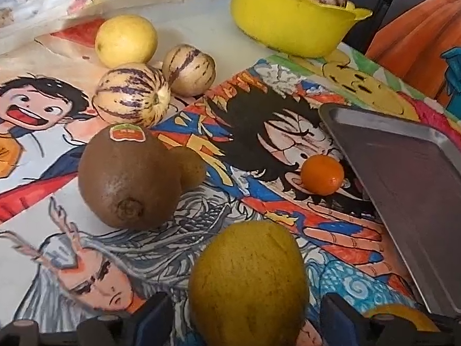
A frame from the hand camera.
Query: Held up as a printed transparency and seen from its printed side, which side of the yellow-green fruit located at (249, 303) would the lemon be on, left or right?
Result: left
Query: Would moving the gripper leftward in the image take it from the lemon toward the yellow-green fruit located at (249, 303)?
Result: no
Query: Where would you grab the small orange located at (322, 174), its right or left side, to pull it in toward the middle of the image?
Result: left
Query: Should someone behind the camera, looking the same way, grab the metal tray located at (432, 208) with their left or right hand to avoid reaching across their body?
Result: right
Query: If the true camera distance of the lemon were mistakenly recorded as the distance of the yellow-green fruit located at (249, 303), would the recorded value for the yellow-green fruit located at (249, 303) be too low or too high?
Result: too high
